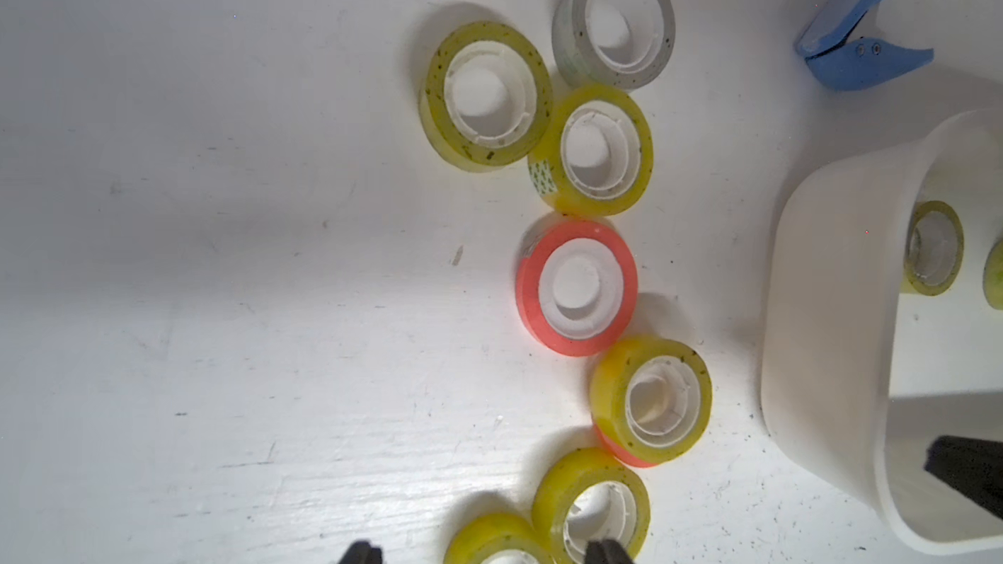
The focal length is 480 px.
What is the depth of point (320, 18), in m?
0.17
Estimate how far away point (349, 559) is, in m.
0.09
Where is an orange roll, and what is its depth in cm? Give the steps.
Location: (529, 294)
Edges: (535, 339), (622, 239)
Size in pixels = sqrt((622 - 535)^2 + (339 - 239)^2) = 133 px
Physical size ≈ 5.5 cm
Depth = focal length * physical size / size in pixels = 480 * 5.5 / 133 = 19.8 cm
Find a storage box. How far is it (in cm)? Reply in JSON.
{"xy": [831, 330], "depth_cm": 19.7}
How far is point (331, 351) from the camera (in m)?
0.18
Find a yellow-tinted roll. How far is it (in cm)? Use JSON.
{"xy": [460, 562], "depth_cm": 18.8}
